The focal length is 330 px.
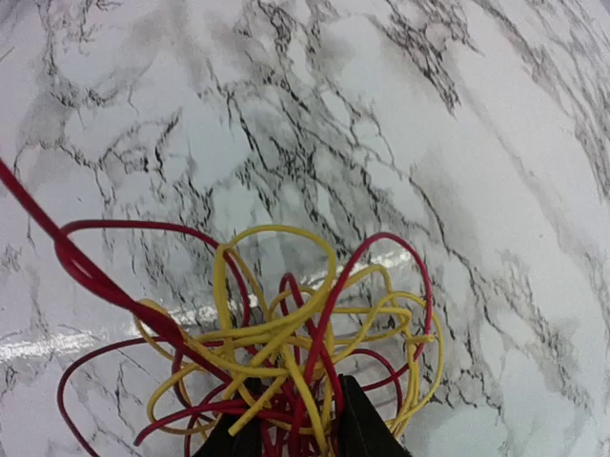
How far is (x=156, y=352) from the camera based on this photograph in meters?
0.119

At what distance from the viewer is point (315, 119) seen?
0.141 meters

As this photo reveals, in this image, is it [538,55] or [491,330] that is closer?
[491,330]

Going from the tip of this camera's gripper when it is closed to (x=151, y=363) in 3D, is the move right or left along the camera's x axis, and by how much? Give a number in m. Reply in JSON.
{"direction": "left", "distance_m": 0.061}

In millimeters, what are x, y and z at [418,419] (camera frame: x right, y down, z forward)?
(53, 84, 119)

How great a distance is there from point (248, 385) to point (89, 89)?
0.530 feet

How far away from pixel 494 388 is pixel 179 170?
0.574 feet

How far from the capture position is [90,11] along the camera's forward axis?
151 millimetres

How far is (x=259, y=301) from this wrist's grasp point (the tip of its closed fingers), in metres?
0.041

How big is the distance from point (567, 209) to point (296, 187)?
0.500 feet

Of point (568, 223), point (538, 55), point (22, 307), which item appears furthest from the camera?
point (538, 55)

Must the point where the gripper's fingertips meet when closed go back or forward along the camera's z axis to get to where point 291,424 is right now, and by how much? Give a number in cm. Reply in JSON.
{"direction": "back", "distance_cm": 1.9}

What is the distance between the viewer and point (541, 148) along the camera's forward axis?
0.484 ft

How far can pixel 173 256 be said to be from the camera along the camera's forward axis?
0.127 metres

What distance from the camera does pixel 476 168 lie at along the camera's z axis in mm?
142

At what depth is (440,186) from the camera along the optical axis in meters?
0.139

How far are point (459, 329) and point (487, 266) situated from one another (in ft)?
0.105

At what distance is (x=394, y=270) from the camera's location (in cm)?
13.0

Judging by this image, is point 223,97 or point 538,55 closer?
point 223,97

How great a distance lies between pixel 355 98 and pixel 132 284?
12.9 centimetres

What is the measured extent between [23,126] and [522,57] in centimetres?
30.8

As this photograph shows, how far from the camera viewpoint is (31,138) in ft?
0.438

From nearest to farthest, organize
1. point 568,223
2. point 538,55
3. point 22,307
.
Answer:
point 22,307
point 568,223
point 538,55

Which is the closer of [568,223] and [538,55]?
[568,223]

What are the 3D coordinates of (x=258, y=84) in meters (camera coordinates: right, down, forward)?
(-0.018, -0.066, 0.144)

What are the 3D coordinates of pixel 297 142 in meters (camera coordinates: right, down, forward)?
(0.000, -0.036, 0.139)

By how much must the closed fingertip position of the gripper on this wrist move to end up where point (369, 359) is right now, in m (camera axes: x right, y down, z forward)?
(0.028, 0.002, 0.030)
